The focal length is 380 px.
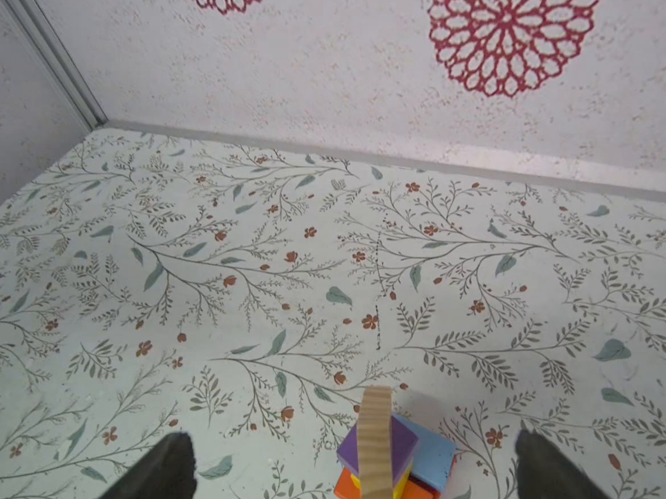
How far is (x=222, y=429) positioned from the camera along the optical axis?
0.345 m

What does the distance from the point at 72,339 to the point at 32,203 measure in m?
0.292

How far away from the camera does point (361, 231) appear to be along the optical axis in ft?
1.512

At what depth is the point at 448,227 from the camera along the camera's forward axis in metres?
0.443

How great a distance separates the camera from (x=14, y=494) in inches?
13.49

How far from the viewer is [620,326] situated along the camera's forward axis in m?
0.335

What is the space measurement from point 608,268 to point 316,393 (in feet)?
1.031

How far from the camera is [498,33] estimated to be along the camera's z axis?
0.410 meters

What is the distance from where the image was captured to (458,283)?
0.393 meters

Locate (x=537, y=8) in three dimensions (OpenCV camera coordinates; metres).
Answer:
(0.215, -0.236, 0.379)

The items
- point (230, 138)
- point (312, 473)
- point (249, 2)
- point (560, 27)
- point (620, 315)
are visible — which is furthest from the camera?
point (230, 138)

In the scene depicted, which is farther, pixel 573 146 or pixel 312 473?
pixel 573 146

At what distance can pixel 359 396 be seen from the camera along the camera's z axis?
13.40 inches

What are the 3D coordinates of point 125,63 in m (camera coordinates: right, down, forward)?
(-0.348, -0.297, 0.660)

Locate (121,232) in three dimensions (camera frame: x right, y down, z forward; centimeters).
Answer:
(-28.3, -2.3, 53.4)

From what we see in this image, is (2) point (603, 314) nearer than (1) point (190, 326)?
Yes

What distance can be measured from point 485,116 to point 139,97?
60.0 centimetres

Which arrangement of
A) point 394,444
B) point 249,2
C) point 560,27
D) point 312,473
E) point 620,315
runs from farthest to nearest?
point 249,2
point 560,27
point 620,315
point 312,473
point 394,444

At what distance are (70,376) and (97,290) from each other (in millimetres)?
103

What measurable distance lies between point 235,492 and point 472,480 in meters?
0.185

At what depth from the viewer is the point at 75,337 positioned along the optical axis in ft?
1.429

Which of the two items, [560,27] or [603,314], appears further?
[560,27]

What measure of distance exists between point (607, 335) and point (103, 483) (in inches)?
17.82
